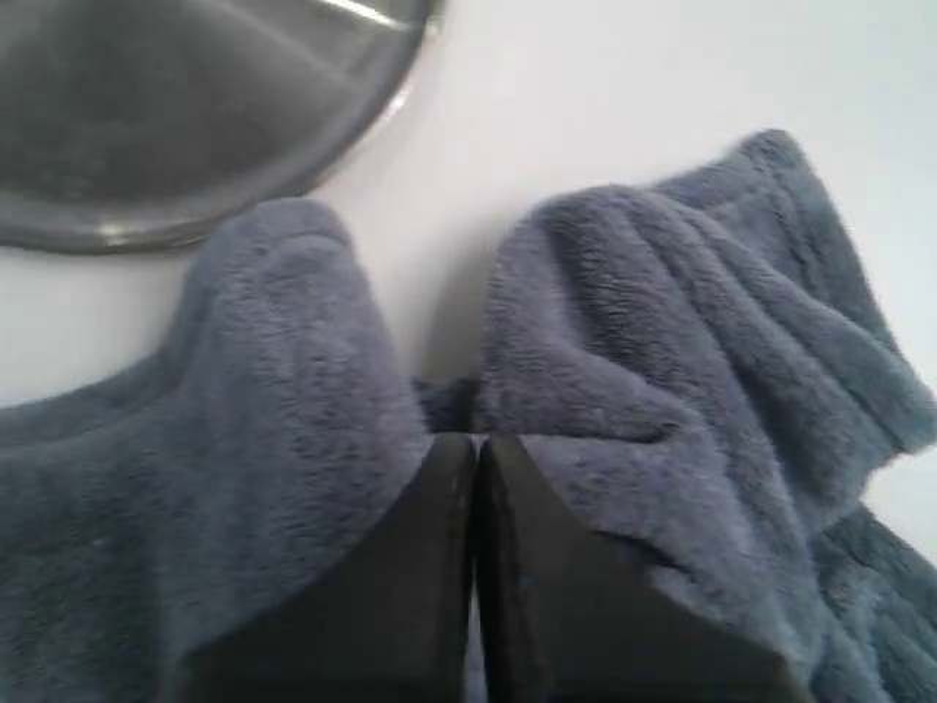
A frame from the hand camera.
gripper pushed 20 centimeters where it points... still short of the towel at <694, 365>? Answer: No.
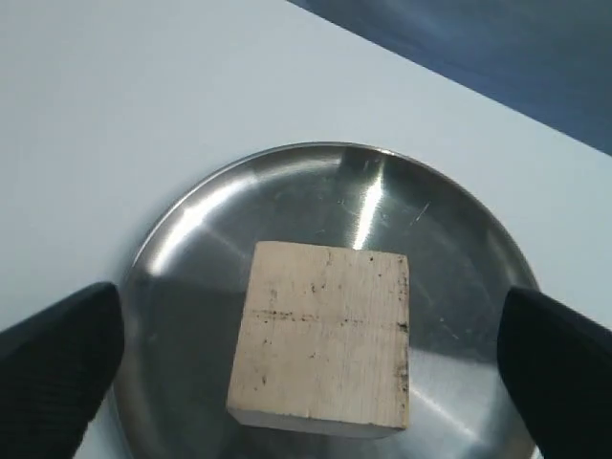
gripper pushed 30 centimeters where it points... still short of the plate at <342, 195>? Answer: No.
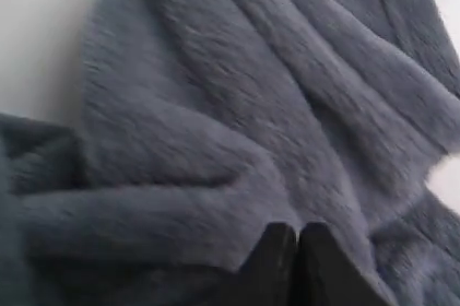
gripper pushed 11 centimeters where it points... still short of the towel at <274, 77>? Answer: No.
